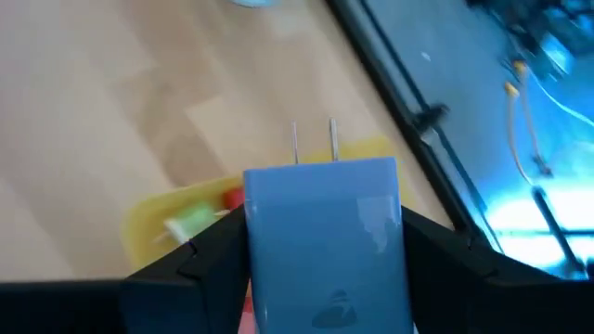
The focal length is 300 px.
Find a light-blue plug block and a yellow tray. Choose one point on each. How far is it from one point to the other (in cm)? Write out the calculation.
Light-blue plug block: pixel (322, 207), depth ≈ 8.2 cm
Yellow tray: pixel (143, 227), depth ≈ 24.8 cm
Gap across the image ≈ 13.9 cm
Depth gap = 24.8 - 8.2 = 16.6 cm
Total distance = √(gap across the image² + depth gap²) = √(13.9² + 16.6²) = 21.7 cm
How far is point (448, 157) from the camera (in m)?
0.441
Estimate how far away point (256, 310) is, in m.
0.081
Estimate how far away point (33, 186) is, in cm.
22.0
